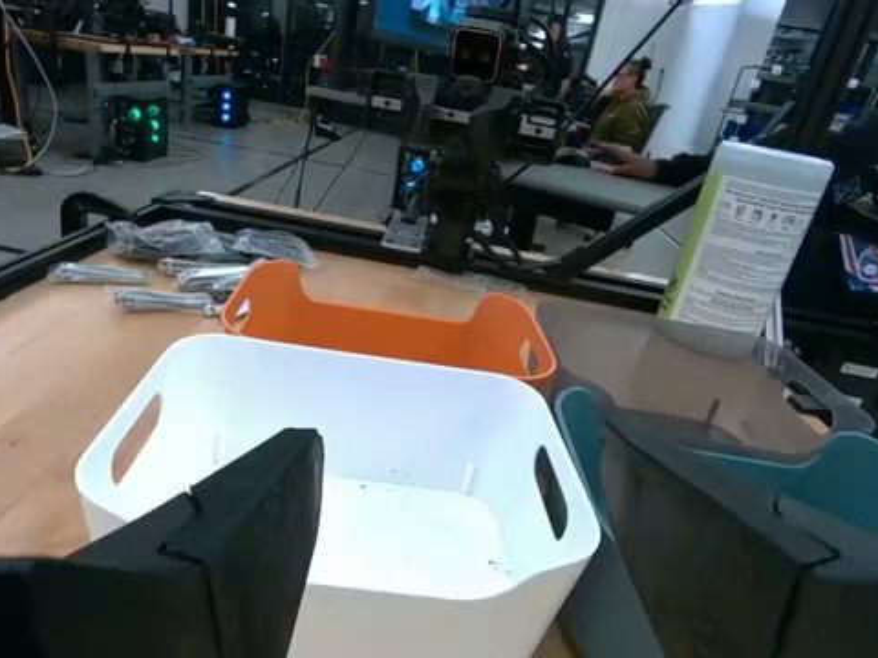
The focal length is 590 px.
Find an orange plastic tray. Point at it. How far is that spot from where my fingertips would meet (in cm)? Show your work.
Where the fingertips would meet: at (460, 439), depth: about 11.0 cm
Orange plastic tray: at (496, 344), depth: about 45.4 cm
Forward = object depth - fingertip depth = 45.4 - 11.0 = 34.4 cm
Right of the fingertips: about 6.0 cm
Down from the fingertips: about -1.3 cm
Total distance = sqrt(forward^2 + right^2 + down^2) = sqrt(34.4^2 + 6.0^2 + (-1.3)^2) = 34.9 cm
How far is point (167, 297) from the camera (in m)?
0.523
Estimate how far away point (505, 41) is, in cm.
52.1
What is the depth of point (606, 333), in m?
0.467
